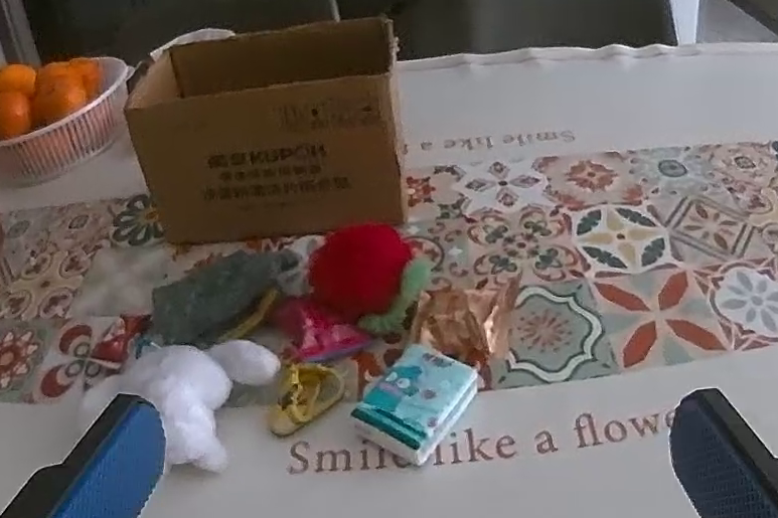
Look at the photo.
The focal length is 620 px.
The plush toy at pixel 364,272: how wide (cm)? 8.2 cm
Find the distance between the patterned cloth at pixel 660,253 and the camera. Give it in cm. It's roughly 51.1 cm from the lens.
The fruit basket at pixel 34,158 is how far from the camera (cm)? 68.4 cm.
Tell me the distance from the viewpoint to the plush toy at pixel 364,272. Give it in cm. Somewhere near 44.5 cm.
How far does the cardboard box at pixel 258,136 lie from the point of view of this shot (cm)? It's 50.3 cm away.
